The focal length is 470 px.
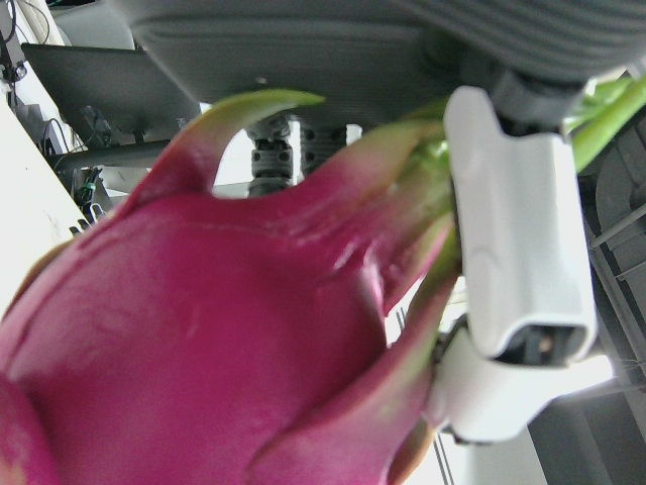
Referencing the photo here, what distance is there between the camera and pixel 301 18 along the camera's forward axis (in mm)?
82

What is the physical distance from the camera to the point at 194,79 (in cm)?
10.3

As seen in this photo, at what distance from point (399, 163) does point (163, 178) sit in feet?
0.168

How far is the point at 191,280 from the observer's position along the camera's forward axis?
0.295 ft

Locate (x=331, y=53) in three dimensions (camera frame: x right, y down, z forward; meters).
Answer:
(0.001, -0.035, 0.087)

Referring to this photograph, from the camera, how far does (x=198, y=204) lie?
96mm

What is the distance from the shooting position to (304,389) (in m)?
0.088

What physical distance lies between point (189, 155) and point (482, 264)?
0.067 meters

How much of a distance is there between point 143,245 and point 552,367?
0.253ft

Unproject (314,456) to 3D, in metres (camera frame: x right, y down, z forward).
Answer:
(-0.002, 0.039, 0.084)

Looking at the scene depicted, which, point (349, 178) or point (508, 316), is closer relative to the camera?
point (508, 316)

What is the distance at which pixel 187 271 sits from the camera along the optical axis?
0.090 m

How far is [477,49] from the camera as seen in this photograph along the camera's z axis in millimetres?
70

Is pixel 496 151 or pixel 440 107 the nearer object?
pixel 496 151

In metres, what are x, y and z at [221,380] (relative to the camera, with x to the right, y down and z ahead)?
(-0.019, 0.026, 0.086)

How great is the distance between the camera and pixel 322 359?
9.0 cm

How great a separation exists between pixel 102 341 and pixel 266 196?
42 mm

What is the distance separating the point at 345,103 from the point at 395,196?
24mm

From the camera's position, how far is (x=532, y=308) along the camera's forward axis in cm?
7.0

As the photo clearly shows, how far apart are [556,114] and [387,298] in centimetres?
5.0
